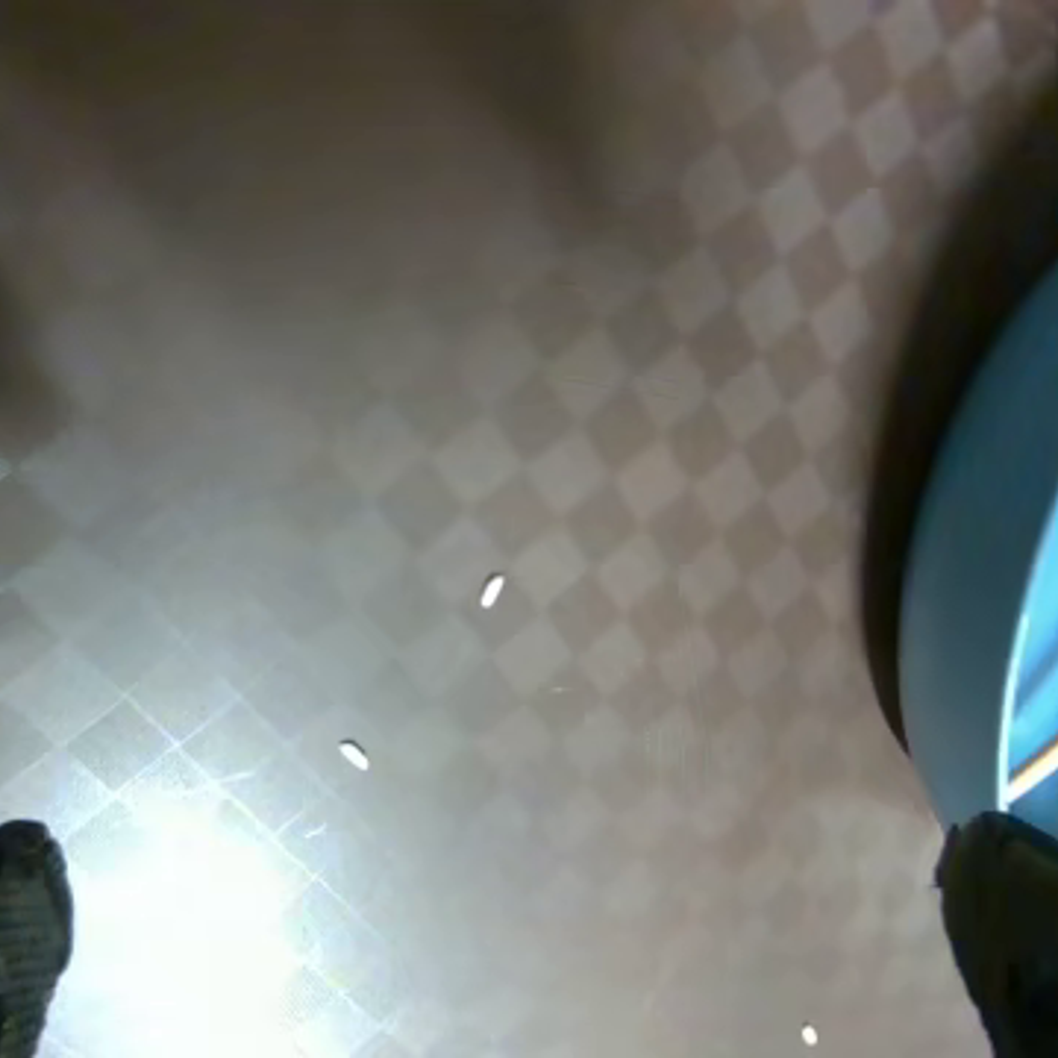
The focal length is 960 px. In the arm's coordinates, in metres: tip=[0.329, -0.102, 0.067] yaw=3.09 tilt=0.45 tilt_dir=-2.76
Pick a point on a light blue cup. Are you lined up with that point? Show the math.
Light blue cup: at (1050, 512)
Going straight down, the gripper lands at: (314, 622)
Gap right in the image ≈ 0.108 m
Gap up in the image ≈ 0.021 m
Image right, in the arm's axes = (cos(yaw), sin(yaw)) = (cos(3.09), sin(3.09)) = (-0.999, 0.052)
Image up, in the arm's axes = (-sin(yaw), cos(yaw)) = (-0.052, -0.999)
Move = gap right * image right + gap up * image up = 0.108 * (-0.999, 0.052) + 0.021 * (-0.052, -0.999) = (-0.109, -0.015) m
Target = tip + move = (0.329, -0.102) + (-0.109, -0.015) = (0.220, -0.117) m
Distance to move = sqrt((-0.109)^2 + (-0.015)^2) = 0.110 m
Lined up (within 0.02 m)? 0.110 >= 0.02, so no
